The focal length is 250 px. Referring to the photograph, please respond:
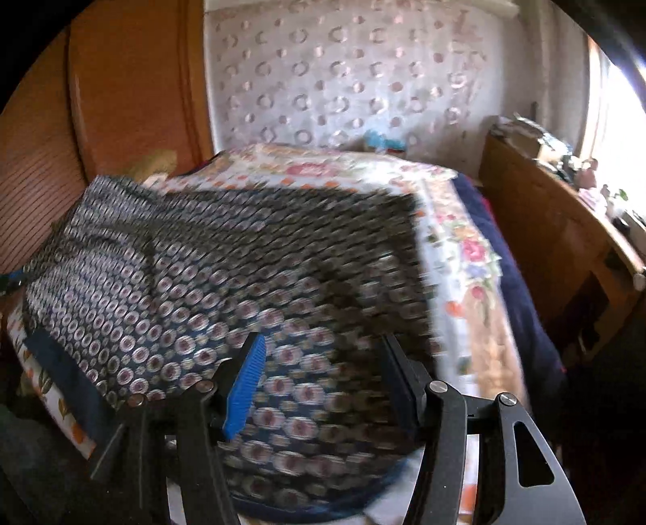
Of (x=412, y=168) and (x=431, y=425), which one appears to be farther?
(x=412, y=168)

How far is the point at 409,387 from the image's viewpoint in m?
0.08

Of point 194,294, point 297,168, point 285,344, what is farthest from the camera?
point 297,168

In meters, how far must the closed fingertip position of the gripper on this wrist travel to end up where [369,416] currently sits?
0.08

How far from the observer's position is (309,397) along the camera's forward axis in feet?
0.56

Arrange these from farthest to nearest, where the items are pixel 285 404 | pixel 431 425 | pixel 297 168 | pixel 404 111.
pixel 404 111 > pixel 297 168 > pixel 285 404 > pixel 431 425

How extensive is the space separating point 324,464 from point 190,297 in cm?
20.1

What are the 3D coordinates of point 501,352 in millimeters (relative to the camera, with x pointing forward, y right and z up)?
(472, 436, -182)

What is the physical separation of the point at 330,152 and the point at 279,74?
3.364 feet

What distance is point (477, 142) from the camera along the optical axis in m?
1.56

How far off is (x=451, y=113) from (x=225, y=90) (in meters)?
1.94

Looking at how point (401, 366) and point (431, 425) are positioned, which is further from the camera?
point (401, 366)

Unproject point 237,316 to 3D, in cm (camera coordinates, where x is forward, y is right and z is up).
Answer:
(22.0, -7.7, -3.6)

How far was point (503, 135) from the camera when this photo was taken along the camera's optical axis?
4.173 feet

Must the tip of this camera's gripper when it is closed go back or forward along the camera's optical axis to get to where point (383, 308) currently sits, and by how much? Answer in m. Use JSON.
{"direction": "forward", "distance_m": 0.083}

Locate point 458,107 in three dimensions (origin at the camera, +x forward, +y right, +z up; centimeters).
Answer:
(140.8, 107.4, 133.2)

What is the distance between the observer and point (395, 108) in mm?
1588

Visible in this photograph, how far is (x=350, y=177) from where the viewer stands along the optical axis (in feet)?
3.59

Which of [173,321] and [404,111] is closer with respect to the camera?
[173,321]

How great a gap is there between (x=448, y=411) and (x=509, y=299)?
0.73 metres

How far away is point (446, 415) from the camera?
2.37 inches

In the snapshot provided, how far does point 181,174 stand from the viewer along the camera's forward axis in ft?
3.74

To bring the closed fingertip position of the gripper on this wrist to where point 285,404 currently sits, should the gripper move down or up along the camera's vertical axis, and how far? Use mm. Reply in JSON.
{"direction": "down", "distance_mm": 57}

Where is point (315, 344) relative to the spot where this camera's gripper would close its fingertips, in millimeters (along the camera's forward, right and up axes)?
(71, -6, -19)

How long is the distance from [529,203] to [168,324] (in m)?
1.68

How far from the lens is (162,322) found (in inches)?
8.43

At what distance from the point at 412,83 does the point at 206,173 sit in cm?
163.3
